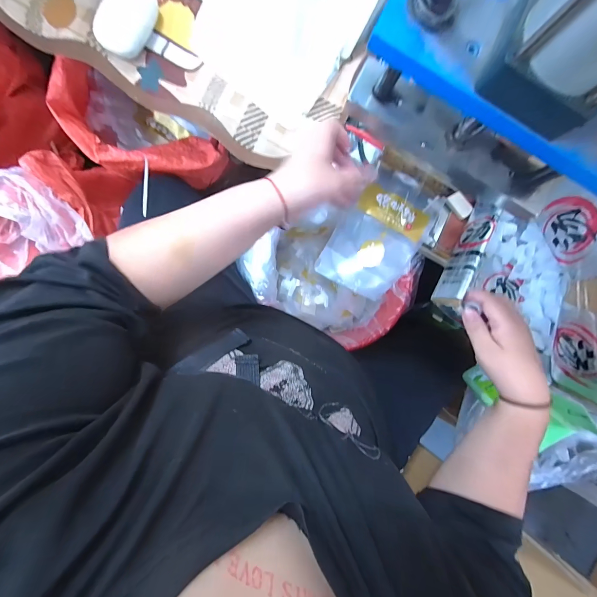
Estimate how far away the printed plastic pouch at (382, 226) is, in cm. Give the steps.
Endpoints: (408, 177), (348, 289)
Physical size ≈ 17.1 cm
Size in the image = √((408 − 348)² + (289 − 177)²) = 127 px
Focal length ≈ 300 px
Depth = focal length × physical size / size in the image = 300 × 17.1 / 127 = 40.4 cm
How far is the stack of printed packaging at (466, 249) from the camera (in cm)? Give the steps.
Endpoints: (488, 202), (445, 307)
Physical size ≈ 16.5 cm
Size in the image = √((488 − 445)² + (307 − 202)²) = 113 px
Depth = focal length × physical size / size in the image = 300 × 16.5 / 113 = 43.8 cm
